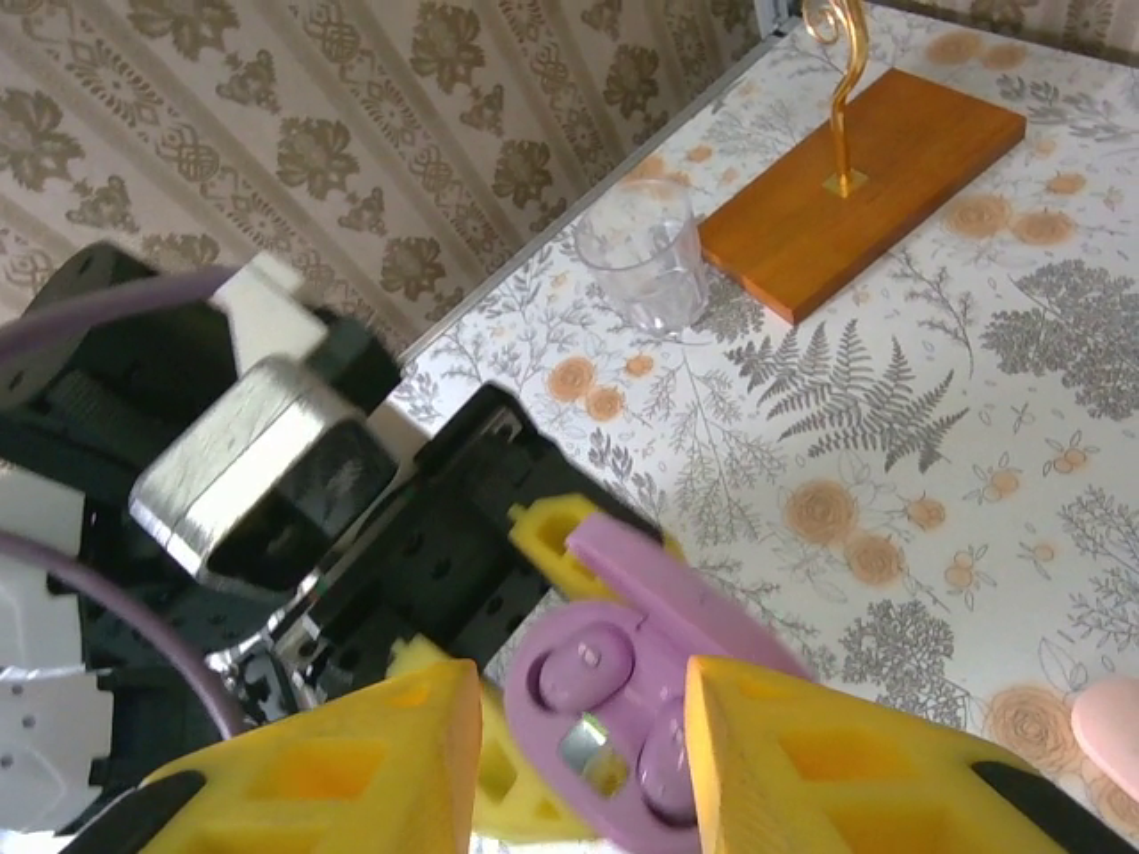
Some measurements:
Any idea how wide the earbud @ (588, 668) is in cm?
1.5 centimeters
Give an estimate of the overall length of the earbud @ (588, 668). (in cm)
2.2 centimeters
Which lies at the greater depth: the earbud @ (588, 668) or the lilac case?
the earbud
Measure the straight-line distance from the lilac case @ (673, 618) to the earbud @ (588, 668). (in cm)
3.7 centimeters
